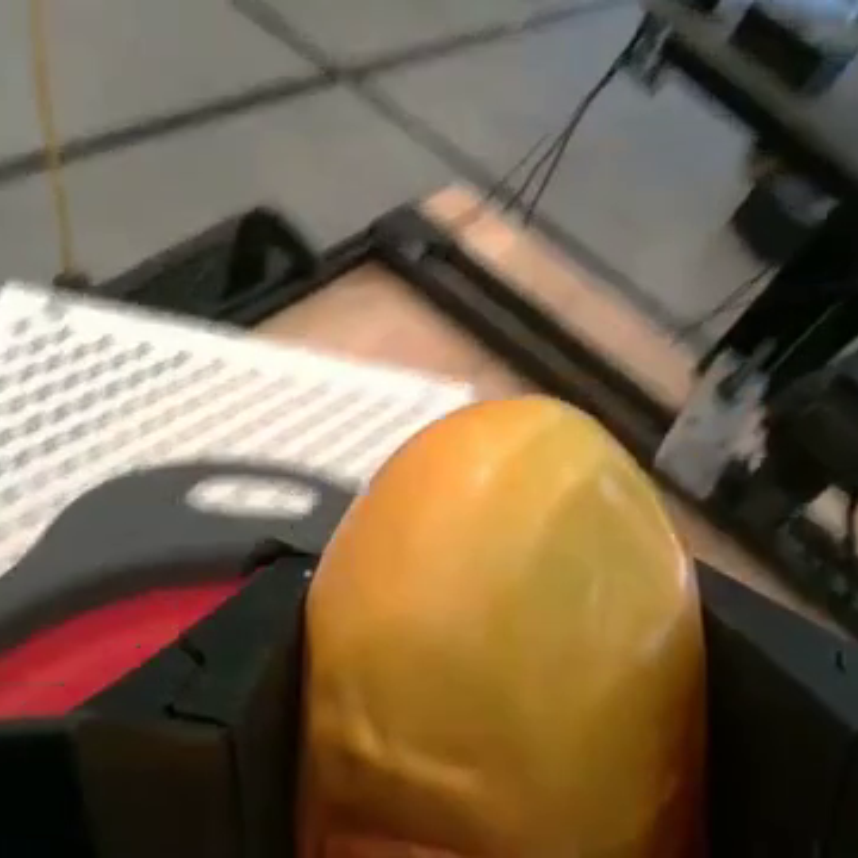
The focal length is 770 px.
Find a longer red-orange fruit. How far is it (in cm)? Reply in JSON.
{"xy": [506, 692], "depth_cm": 6.7}
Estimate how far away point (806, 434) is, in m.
0.537
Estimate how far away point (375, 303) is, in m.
0.619
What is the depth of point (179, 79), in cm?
229.1
